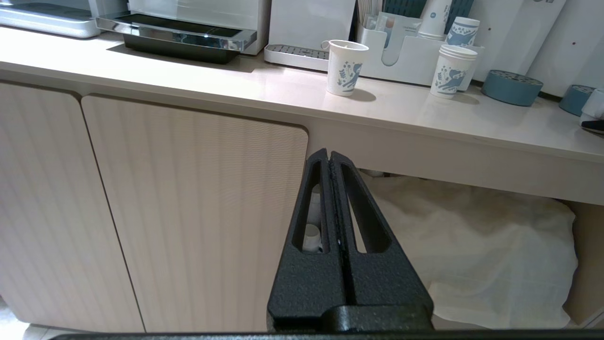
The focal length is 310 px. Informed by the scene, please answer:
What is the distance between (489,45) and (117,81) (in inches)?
32.46

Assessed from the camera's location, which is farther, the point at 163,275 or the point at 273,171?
the point at 163,275

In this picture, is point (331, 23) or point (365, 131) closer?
point (365, 131)

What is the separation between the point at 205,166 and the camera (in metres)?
0.587

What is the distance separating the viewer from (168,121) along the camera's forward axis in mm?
537

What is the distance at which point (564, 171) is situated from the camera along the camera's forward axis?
555 mm

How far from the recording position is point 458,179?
1.914ft

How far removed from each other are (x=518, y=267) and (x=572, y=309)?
9.00 inches

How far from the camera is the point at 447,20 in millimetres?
715

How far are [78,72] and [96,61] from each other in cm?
7.0

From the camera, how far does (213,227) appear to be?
676 mm

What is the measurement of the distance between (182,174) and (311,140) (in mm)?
261

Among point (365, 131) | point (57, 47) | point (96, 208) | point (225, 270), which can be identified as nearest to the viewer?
point (365, 131)

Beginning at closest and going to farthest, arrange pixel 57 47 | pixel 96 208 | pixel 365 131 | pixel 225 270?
1. pixel 365 131
2. pixel 57 47
3. pixel 96 208
4. pixel 225 270

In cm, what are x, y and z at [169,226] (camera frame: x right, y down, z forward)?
(-29.3, 11.8, 68.2)

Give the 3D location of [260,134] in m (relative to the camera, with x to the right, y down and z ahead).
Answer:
(-0.074, -0.067, 0.543)

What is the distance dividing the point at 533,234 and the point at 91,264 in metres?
1.137

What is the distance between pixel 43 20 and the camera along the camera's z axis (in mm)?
662

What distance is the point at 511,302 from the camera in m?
0.805

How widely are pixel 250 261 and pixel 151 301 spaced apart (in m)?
0.352

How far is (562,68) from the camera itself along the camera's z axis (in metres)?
0.762

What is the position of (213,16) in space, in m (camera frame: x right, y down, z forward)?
(-0.200, -0.348, 0.689)

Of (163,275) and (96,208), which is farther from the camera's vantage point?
(163,275)
